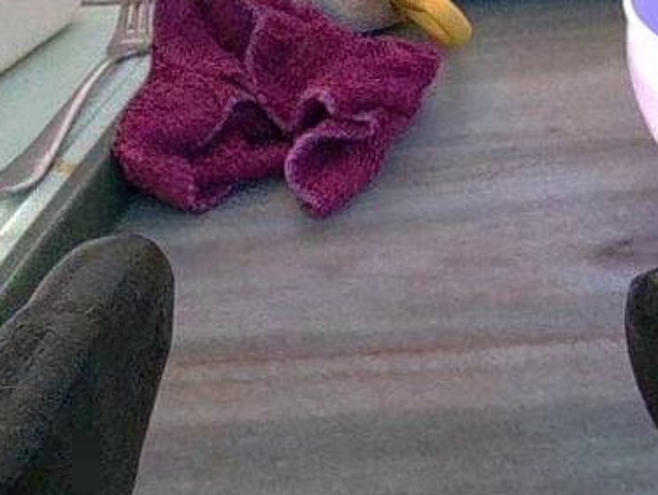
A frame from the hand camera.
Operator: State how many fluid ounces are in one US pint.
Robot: 16 fluid ounces
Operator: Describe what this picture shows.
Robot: A crumpled maroon cloth lies on a grey wood-grain surface between two dark gripper fingers, with a metal fork at the left and part of a white and purple object at the right edge.
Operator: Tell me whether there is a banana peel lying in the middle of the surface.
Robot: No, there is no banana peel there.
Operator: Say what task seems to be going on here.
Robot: Possibly tidying a kitchen counter
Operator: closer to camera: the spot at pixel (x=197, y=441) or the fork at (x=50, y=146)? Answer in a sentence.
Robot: Between the spot at pixel (x=197, y=441) and the fork at (x=50, y=146), the one that comes first in depth is the spot at pixel (x=197, y=441).
